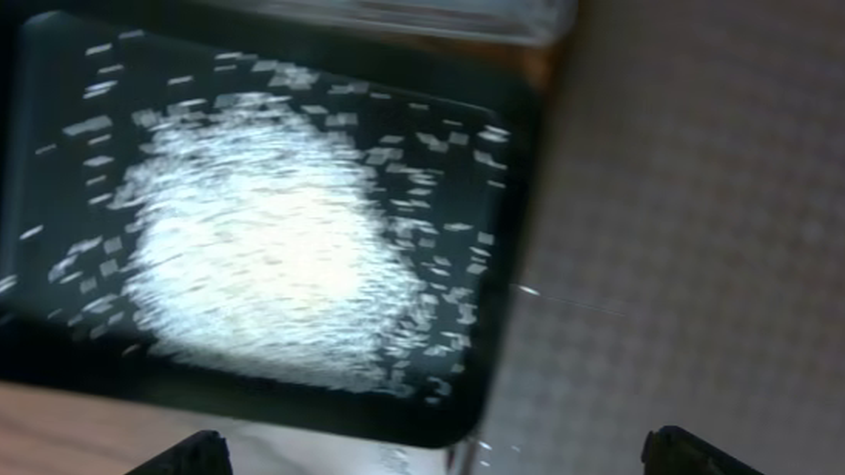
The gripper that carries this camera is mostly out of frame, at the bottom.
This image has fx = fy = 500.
Prompt: you're the gripper. is the black tray at pixel [0, 341] less than 10 cm from your fingertips? (Y/N)
Response: N

